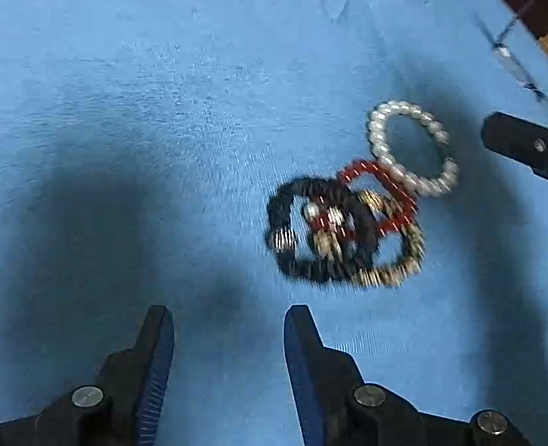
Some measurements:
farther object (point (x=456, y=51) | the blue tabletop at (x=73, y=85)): point (x=456, y=51)
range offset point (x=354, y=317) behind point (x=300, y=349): 9.2 cm
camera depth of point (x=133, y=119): 20.2 cm
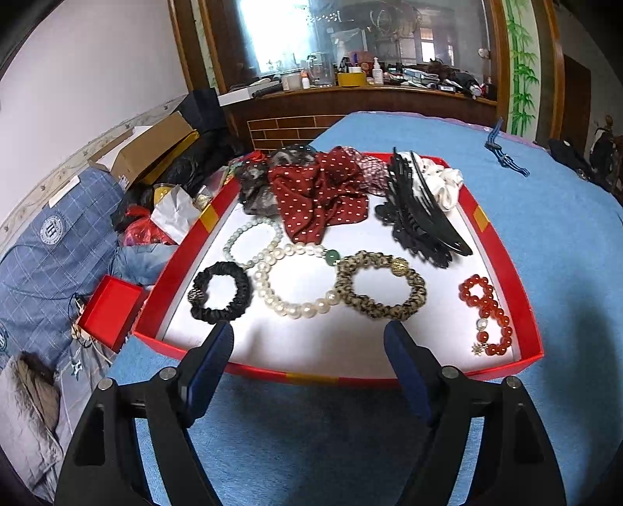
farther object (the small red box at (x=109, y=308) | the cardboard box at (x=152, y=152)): the cardboard box
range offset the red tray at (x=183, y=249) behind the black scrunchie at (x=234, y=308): 3.0 cm
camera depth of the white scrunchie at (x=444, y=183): 19.5 cm
